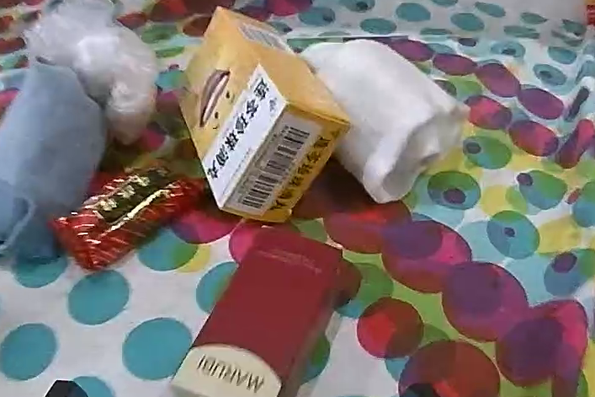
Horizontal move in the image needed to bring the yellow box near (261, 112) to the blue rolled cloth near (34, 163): left.
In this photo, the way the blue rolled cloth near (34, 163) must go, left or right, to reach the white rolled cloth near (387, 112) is right.
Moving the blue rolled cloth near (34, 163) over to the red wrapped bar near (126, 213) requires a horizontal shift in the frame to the right.
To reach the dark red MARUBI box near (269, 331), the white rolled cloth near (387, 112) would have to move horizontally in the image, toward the left.
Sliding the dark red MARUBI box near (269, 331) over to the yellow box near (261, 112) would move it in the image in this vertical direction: up.
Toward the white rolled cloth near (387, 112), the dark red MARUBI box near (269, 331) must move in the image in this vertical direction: up.
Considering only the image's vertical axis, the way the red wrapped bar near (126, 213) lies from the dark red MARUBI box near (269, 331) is up.
